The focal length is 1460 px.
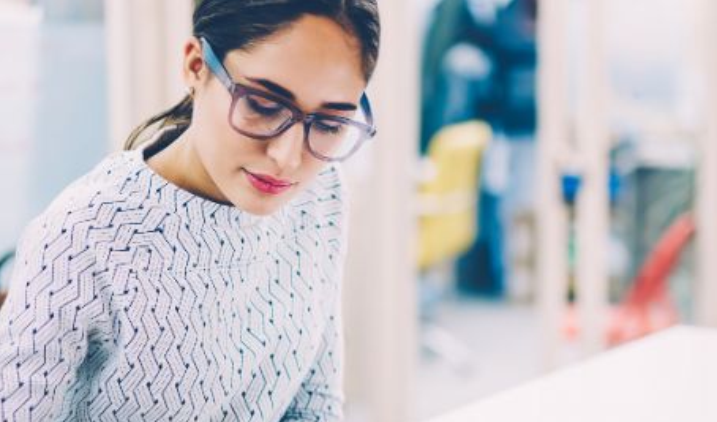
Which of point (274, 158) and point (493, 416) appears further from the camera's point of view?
point (493, 416)

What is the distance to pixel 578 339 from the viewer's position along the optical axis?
195 inches

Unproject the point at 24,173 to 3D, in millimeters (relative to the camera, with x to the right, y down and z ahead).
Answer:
(-673, -75, 3020)

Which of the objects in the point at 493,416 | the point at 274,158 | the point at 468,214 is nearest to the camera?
the point at 274,158

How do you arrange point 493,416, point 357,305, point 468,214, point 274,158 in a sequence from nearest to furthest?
point 274,158 < point 493,416 < point 357,305 < point 468,214

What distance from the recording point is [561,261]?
4464 millimetres

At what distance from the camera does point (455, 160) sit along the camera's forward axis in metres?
5.59

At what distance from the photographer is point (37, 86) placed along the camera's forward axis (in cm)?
303

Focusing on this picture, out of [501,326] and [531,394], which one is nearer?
[531,394]

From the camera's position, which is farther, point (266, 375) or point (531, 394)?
point (531, 394)

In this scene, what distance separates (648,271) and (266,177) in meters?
3.88

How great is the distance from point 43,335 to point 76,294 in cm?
5

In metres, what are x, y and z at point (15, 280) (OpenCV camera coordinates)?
(-0.34, 0.07, 1.46)

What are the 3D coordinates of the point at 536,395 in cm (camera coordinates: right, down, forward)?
(25, 26, 207)

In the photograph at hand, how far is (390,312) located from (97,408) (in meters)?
2.39

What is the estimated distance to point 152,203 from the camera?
151 cm

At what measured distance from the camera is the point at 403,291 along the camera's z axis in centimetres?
388

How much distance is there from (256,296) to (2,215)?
1.49 meters

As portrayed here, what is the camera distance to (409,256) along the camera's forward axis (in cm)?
389

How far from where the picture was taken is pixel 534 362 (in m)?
5.81

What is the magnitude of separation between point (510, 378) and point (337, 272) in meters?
3.83

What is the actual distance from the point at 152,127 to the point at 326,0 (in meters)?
0.40

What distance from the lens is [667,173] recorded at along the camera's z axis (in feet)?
18.4
